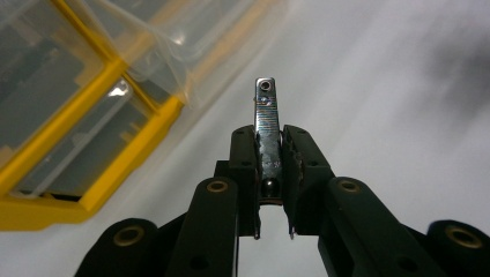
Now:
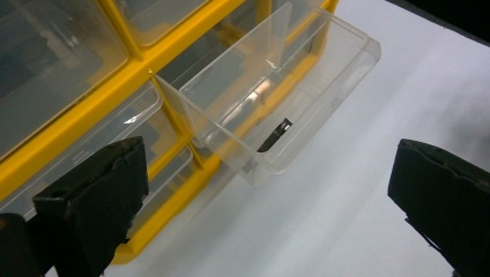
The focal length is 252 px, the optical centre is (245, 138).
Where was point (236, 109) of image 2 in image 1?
[179, 34]
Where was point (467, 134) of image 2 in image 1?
[450, 56]
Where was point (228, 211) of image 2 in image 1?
[192, 160]
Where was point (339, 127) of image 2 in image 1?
[310, 61]
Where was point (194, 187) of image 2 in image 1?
[151, 136]
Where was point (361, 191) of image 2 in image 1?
[336, 125]
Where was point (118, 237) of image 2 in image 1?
on the gripper
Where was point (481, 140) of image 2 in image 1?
[465, 61]
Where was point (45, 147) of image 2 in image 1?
out of view
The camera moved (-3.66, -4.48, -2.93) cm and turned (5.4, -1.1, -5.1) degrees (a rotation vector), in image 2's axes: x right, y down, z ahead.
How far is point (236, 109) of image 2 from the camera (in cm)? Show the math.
In image 1: (179, 34)
Lens distortion: small
Corrected for the turn = (179, 34) rotated by (-5.4, 1.1, 5.1) degrees = (194, 56)
Parallax in y = 56 − 109 = -53 px
Pixels from centre = 56 − 138 = -82 px
Depth = (focal length × move down − pixels from centre × move ahead) ÷ parallax = (252 × (-4.48) − (-82) × (-2.93)) ÷ (-53) = (-1128.96 − 240.26) ÷ (-53) = -1369.22 ÷ (-53) = 25.8 cm
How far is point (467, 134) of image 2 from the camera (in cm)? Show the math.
In image 1: (450, 56)
Lens distortion: small
Corrected for the turn = (450, 56) rotated by (-5.4, 1.1, 5.1) degrees = (459, 99)
Parallax in y = 99 − 134 = -35 px
Pixels from centre = 99 − 138 = -39 px
Depth = (focal length × move down − pixels from centre × move ahead) ÷ parallax = (252 × (-4.48) − (-39) × (-2.93)) ÷ (-35) = (-1128.96 − 114.27) ÷ (-35) = -1243.23 ÷ (-35) = 35.5 cm
